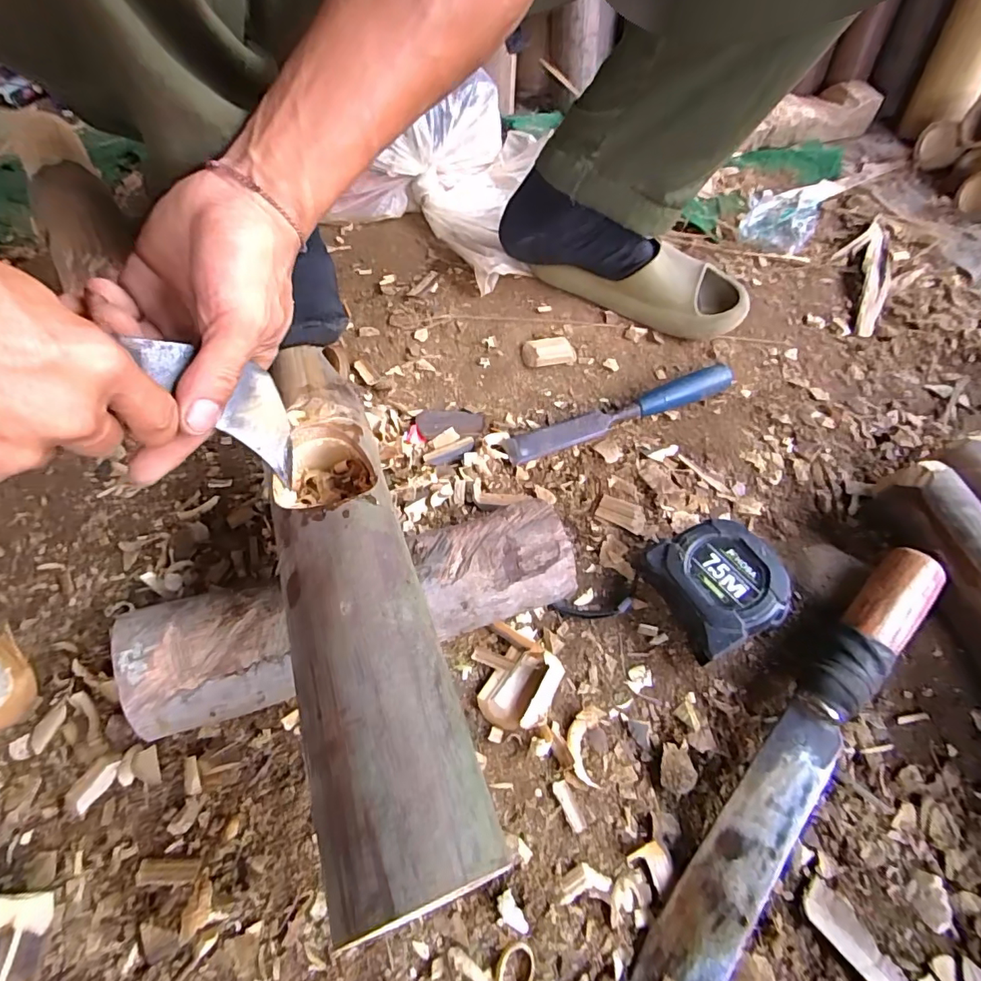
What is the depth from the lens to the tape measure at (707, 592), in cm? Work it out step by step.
Edges: (688, 528), (748, 640)
True size across the view ≈ 9.1 cm
Size in pixels = √((748 - 688)² + (640 - 528)²) = 127 px
Focal length ≈ 510 px
Depth = focal length · true size / size in pixels = 510 · 9.1 / 127 = 36.5 cm
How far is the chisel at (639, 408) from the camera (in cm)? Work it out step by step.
Edges: (506, 454), (733, 373)
True size across the view ≈ 21.9 cm
Size in pixels = √((733 - 506)² + (454 - 373)²) = 241 px
Depth = focal length · true size / size in pixels = 510 · 21.9 / 241 = 46.3 cm
